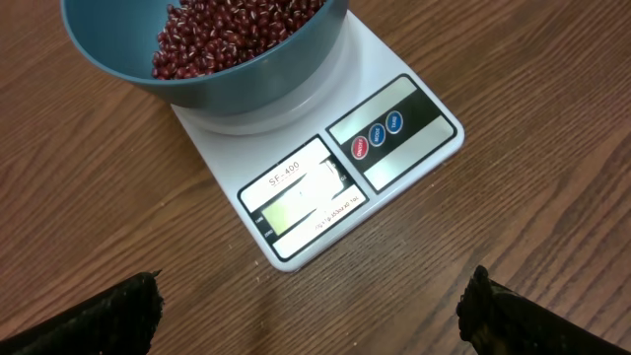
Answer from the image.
**Please find the distance between the blue bowl near x=114, y=28 and the gripper's fingertips. Use millimeters. Roughly is fine. Don't use digits.**
Two hundred nine millimetres

**How far forward is the scale near x=314, y=158, measured from the fingertips along where the gripper points in millimeters? Roughly is fine. Don't use digits.**
One hundred twenty-four millimetres

**Tell me if the tool tip is pointed at the scale near x=314, y=158 with no more than 20 millimetres of miss. (yes/no)**
Yes

